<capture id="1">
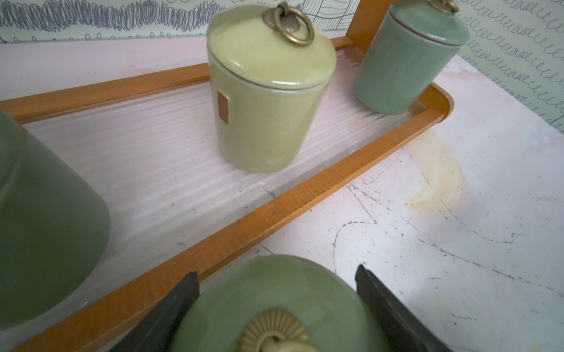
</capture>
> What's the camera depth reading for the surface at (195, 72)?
0.214 m.
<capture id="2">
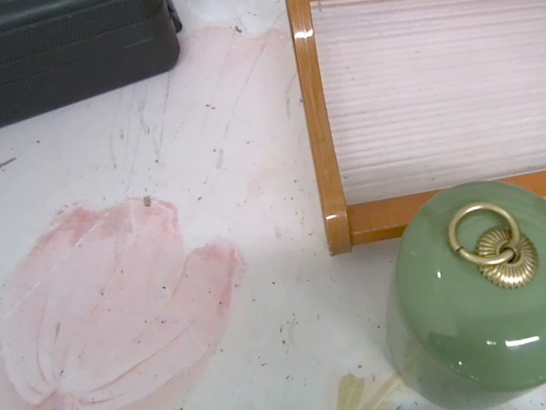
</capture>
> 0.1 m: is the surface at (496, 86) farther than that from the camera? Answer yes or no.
Yes.
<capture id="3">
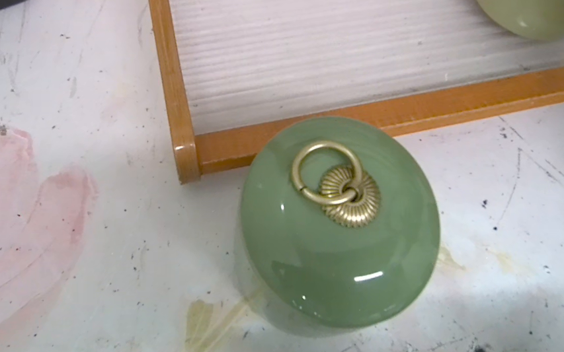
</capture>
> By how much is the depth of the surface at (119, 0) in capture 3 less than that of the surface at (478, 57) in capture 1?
0.190 m.
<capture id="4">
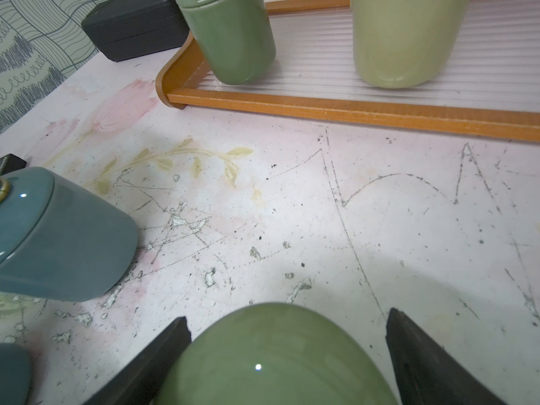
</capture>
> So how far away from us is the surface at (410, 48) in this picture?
0.151 m.
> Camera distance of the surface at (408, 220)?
0.145 m.
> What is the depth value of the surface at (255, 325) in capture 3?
0.223 m.
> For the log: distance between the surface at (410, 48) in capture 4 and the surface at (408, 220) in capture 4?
0.113 m.
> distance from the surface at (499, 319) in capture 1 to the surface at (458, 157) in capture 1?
0.171 m.
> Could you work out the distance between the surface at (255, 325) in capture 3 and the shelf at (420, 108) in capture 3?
0.140 m.
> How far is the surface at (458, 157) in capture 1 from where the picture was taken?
0.256 m.
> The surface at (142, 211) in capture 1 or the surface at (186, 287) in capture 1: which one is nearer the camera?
The surface at (186, 287) in capture 1.
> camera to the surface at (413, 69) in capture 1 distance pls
0.198 m.
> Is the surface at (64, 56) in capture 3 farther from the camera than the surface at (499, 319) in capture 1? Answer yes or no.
Yes.
